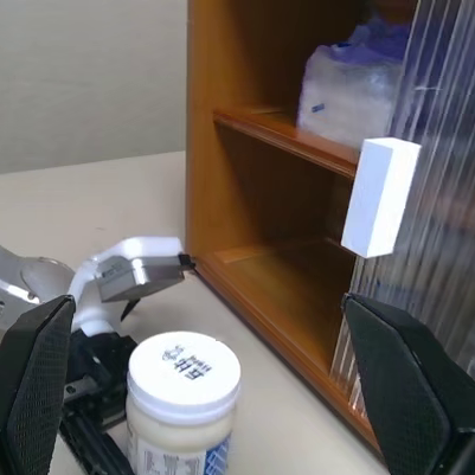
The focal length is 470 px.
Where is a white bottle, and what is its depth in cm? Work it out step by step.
Position in the image: (184, 373)
Edge pixels: (128, 419), (231, 428)
Apparent size = sqrt((231 - 128)**2 + (428 - 419)**2) = 103 px
Physical size ~ 4.9 cm
Depth = focal length * physical size / apparent size = 470 * 4.9 / 103 = 22.4 cm
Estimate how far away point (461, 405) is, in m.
0.07
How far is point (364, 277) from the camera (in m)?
0.27
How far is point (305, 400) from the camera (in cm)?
33.4
